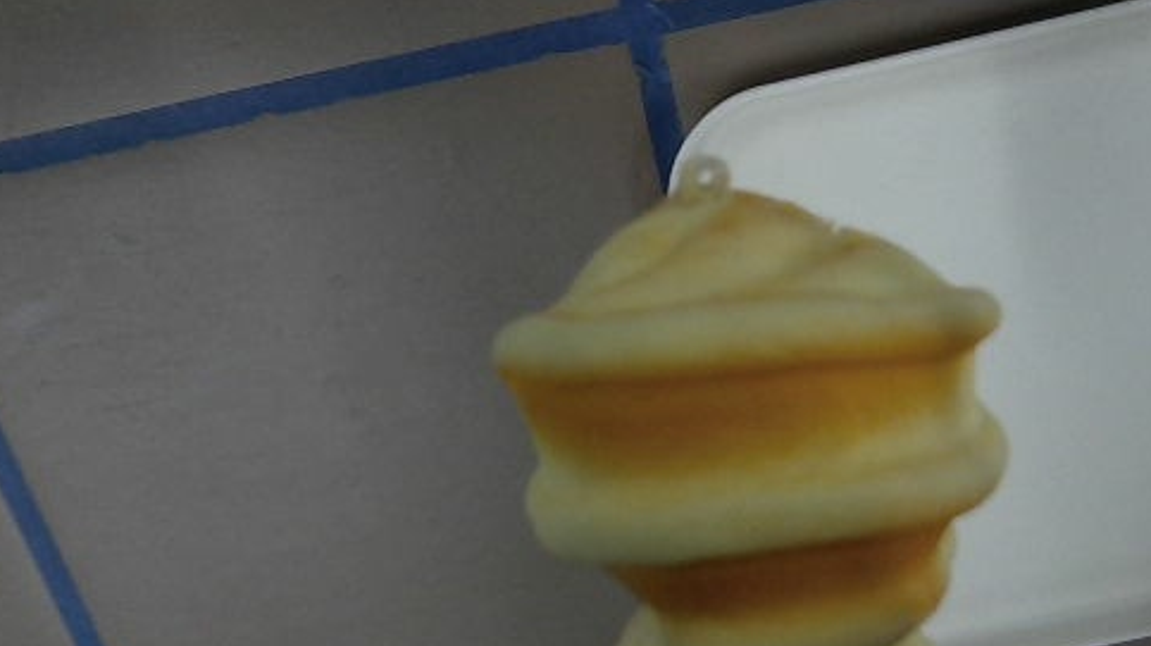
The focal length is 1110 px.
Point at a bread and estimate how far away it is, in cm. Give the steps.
Location: (768, 439)
Edges: (592, 258), (945, 586)
Span in pixels = √((945 - 592)² + (586 - 258)²) = 482 px
Physical span ≈ 5.4 cm
Depth = focal length × physical span / span in pixels = 1110 × 5.4 / 482 = 12.4 cm
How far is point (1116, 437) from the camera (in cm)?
37.4
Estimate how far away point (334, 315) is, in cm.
35.2
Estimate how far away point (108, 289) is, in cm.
34.7
